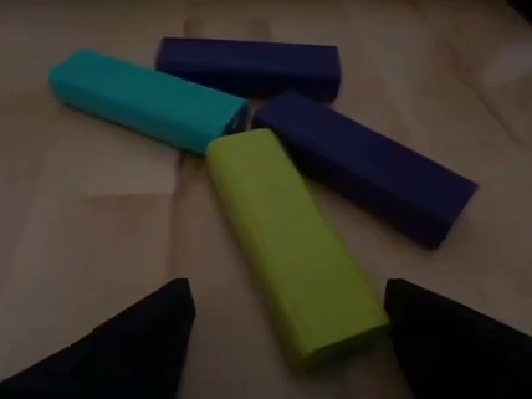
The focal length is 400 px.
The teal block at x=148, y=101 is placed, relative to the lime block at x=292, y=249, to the left in this shot.
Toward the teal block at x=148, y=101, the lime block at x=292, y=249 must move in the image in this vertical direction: up.
